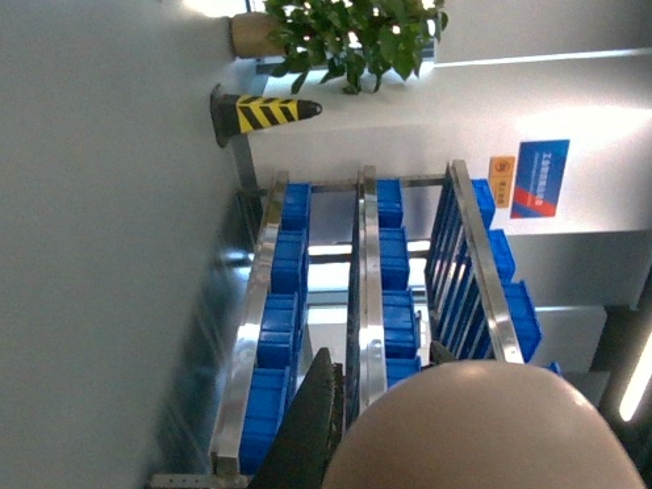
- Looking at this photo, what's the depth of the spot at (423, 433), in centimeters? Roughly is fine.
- Roughly 8 centimeters from the viewpoint.
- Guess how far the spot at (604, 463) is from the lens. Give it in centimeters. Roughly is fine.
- The camera is 8 centimeters from the spot at (604, 463).
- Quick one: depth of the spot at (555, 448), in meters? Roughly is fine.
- Looks like 0.08 meters.
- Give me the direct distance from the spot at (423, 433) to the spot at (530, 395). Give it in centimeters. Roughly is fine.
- Somewhere around 2 centimeters.
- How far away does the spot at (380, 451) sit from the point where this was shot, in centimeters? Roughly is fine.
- About 8 centimeters from the camera.
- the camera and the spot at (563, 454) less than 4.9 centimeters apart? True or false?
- False
